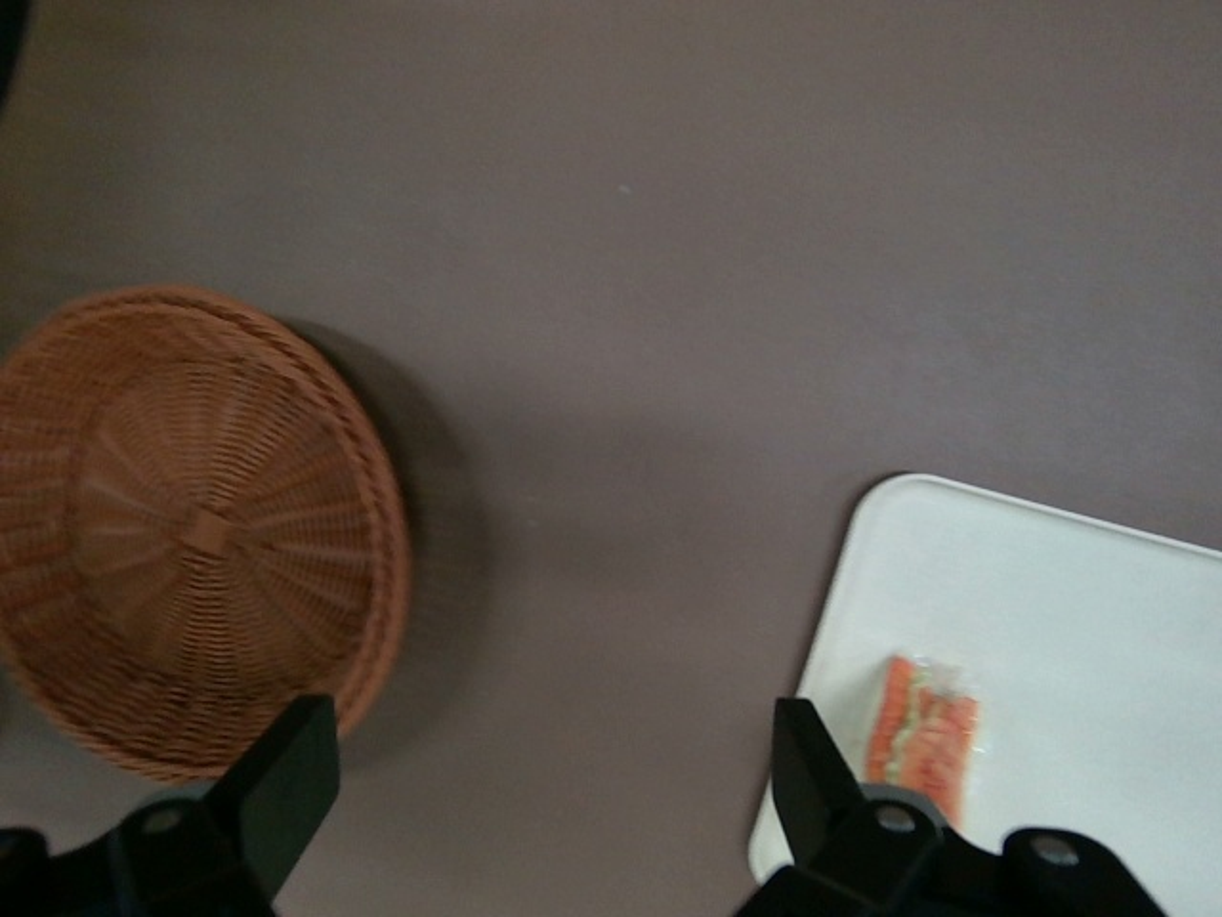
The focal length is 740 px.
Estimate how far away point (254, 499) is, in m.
0.447
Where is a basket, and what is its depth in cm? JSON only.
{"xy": [180, 528], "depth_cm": 46.0}
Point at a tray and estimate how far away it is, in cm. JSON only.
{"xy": [1089, 614], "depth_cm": 39.3}
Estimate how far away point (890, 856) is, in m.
0.095
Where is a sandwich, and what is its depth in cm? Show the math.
Position in the image: (927, 719)
Edges: (874, 727), (968, 750)
Span in pixels = sqrt((968 - 874)^2 + (750 - 727)^2) = 97 px
Actual span: about 4.7 cm
Depth = focal length * actual span / span in pixels = 740 * 4.7 / 97 = 35.9 cm
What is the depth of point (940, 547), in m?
0.401
